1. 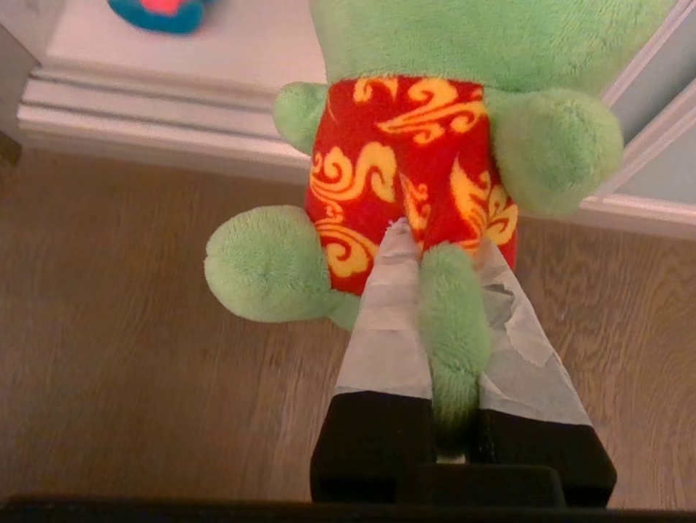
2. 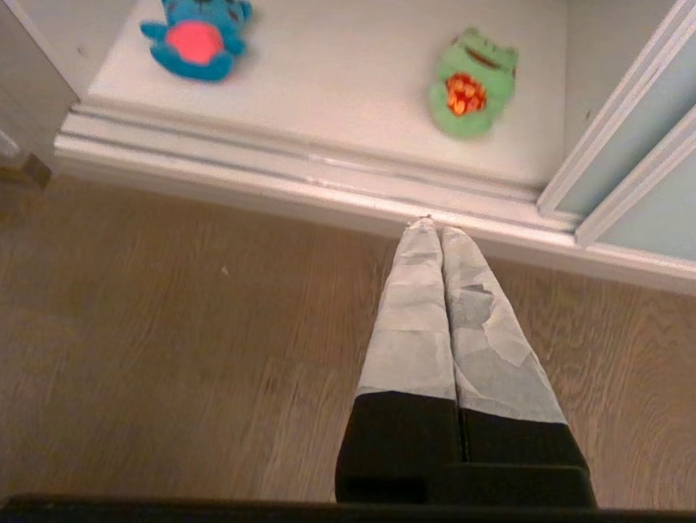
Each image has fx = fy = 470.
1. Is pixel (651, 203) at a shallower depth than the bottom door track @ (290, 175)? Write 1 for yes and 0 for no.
1
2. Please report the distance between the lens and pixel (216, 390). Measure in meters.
~0.693 meters.
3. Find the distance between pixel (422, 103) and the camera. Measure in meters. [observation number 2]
~0.774 meters.
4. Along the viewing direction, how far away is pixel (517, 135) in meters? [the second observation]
~0.751 meters.
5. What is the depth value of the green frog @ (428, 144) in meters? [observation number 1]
~0.129 meters.
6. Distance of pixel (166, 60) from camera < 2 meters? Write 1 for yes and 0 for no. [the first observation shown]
1
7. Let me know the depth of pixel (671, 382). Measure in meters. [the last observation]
~0.684 meters.
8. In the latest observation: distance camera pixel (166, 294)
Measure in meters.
~0.747 meters.
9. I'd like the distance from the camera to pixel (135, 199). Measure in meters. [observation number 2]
~0.808 meters.
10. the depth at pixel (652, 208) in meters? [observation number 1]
~0.619 meters.
